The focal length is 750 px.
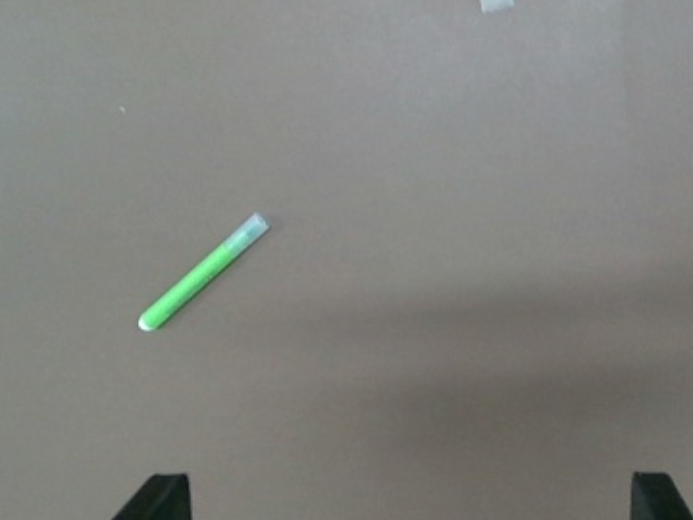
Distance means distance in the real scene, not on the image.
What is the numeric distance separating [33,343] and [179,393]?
0.13 metres

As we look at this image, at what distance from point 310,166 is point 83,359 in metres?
0.25

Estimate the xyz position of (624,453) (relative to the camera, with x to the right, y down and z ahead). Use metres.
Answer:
(0.217, 0.151, 0.566)

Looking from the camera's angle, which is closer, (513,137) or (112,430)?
(513,137)

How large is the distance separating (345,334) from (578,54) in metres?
0.28

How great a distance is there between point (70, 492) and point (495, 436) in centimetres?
36.1

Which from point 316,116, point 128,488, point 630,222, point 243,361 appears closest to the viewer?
point 630,222

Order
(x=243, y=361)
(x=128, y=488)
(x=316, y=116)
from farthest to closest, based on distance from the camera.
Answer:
(x=128, y=488)
(x=243, y=361)
(x=316, y=116)

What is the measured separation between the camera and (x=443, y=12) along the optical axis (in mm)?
534

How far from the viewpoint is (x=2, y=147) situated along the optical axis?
2.070 ft

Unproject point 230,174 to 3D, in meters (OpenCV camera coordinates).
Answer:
(-0.088, -0.067, 0.594)

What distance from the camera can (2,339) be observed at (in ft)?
2.18

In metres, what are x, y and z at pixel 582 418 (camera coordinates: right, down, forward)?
(0.183, 0.123, 0.569)

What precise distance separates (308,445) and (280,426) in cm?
2.8

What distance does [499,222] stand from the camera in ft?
1.82

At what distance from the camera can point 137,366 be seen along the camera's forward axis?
0.64m

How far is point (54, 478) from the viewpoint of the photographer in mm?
678

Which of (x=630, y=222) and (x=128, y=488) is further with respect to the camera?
(x=128, y=488)

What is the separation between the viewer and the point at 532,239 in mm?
551

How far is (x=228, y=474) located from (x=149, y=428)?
0.07 metres

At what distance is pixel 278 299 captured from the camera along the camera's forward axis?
1.984 ft

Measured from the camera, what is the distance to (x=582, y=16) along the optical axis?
1.679ft
